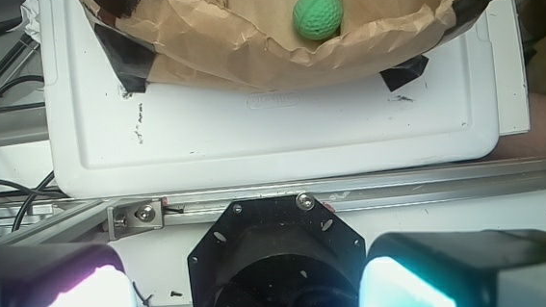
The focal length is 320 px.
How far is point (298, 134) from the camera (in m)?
0.285
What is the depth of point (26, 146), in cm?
30.1
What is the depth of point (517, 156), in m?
0.289
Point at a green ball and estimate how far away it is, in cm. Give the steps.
Pixel: (319, 10)
Opposite edges: (293, 14), (342, 14)
Size in pixels = 342 - 293 = 49 px
Physical size ≈ 3.9 cm
Distance from the camera = focal length · physical size / size in pixels = 320 · 3.9 / 49 = 25.5 cm
